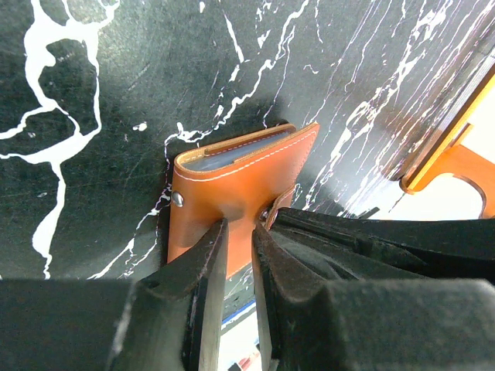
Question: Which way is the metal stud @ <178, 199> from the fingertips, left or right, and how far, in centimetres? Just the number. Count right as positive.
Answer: -2.3

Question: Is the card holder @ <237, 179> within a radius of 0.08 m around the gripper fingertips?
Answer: Yep

